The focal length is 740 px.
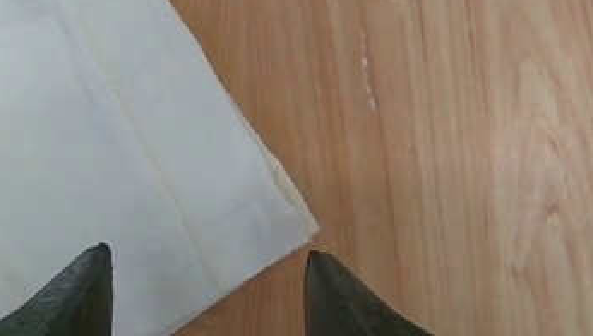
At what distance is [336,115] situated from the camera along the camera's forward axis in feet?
0.61

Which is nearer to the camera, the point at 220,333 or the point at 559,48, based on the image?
the point at 559,48

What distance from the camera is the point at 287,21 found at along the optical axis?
18.3cm

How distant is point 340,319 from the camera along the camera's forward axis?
109 millimetres

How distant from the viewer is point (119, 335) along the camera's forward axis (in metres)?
0.20

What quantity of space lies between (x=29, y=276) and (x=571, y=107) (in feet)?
0.48

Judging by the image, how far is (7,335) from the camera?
94mm

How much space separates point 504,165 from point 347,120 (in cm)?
3.9

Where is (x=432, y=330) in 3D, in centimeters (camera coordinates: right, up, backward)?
(3.4, -4.1, -19.2)

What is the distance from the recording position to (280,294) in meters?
0.20

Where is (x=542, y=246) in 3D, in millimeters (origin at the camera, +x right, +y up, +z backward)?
(58, -19, -184)

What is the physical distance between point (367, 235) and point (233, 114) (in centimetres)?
4.6

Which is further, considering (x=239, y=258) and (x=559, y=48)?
(x=239, y=258)

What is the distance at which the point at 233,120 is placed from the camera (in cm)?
18.9

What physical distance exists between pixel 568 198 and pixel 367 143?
0.05 m

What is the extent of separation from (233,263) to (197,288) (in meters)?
0.01

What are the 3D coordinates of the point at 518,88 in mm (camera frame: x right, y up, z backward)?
(51, 18, -178)

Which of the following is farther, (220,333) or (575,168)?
(220,333)

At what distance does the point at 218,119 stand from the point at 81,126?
3.7 centimetres

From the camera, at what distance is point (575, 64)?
0.18 meters

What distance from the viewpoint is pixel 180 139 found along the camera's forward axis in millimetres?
192
